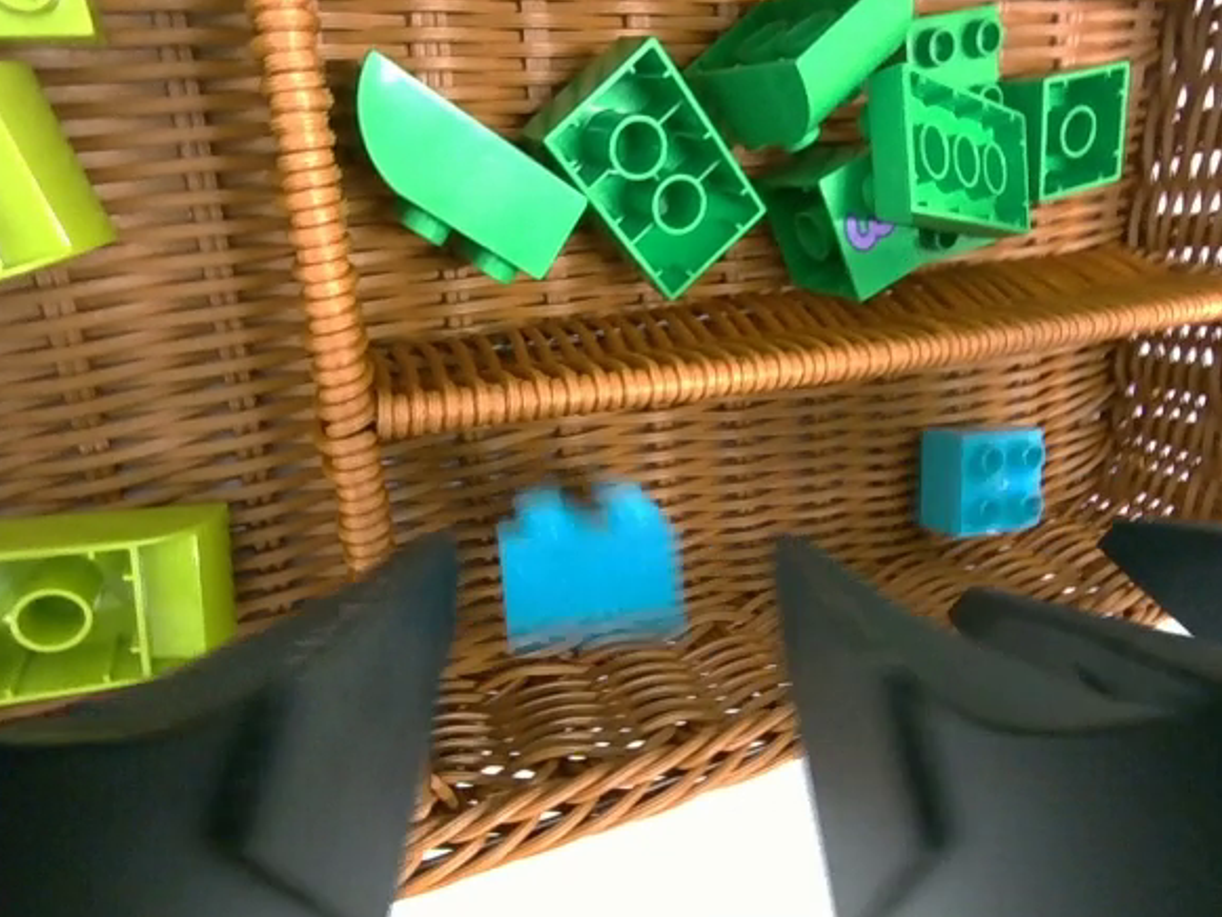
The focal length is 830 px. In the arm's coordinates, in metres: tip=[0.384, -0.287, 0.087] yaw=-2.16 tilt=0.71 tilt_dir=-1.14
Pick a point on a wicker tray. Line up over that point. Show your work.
Wicker tray: pixel (266, 331)
Spot straight below the gripper: (612, 551)
Error right in the image ≈ -0.053 m
Error up in the image ≈ 0.034 m
Image right, in the arm's axes = (cos(yaw), sin(yaw)) = (cos(-2.16), sin(-2.16)) = (-0.556, -0.831)
Image up, in the arm's axes = (-sin(yaw), cos(yaw)) = (0.831, -0.556)
Move = error right × image right + error up × image up = -0.053 × (-0.556, -0.831) + 0.034 × (0.831, -0.556) = (0.058, 0.025) m
Goal = tip + move = (0.384, -0.287) + (0.058, 0.025) = (0.442, -0.262) m
Distance to move = √(0.058² + 0.025²) = 0.063 m
Lined up already (within 0.02 m)? 0.063 ≥ 0.02, so no
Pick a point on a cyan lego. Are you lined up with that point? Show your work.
Cyan lego: pixel (981, 474)
Spot straight below the gripper: (612, 551)
Error right in the image ≈ 0.141 m
Error up in the image ≈ -0.019 m, ignoring height (the point only appears above the landing spot because of the viewpoint)
Image right, in the arm's axes = (cos(yaw), sin(yaw)) = (cos(-2.16), sin(-2.16)) = (-0.556, -0.831)
Image up, in the arm's axes = (-sin(yaw), cos(yaw)) = (0.831, -0.556)
Move = error right × image right + error up × image up = 0.141 × (-0.556, -0.831) + (-0.019) × (0.831, -0.556) = (-0.094, -0.107) m
Goal = tip + move = (0.384, -0.287) + (-0.094, -0.107) = (0.290, -0.394) m
Distance to move = √((-0.094)² + (-0.107)²) = 0.142 m
Lined up (within 0.02 m)? 0.142 ≥ 0.02, so no
